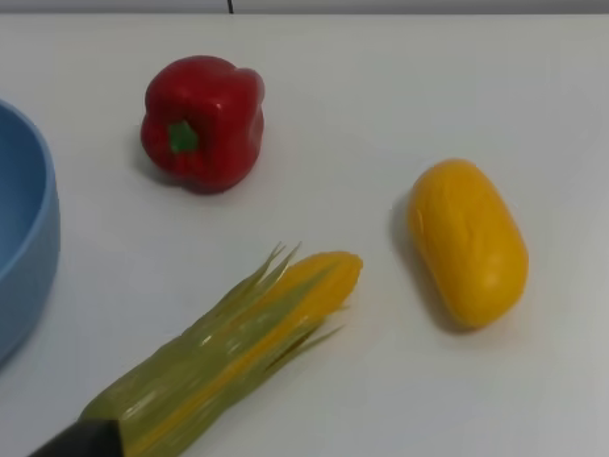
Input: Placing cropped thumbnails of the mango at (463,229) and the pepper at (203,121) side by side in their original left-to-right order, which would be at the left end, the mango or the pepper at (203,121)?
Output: The pepper.
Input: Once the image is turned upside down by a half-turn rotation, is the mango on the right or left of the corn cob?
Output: Left.
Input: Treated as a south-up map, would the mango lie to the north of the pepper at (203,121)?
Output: Yes.
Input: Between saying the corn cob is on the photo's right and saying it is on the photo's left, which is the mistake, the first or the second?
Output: The first.
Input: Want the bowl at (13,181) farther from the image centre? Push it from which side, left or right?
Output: Right.
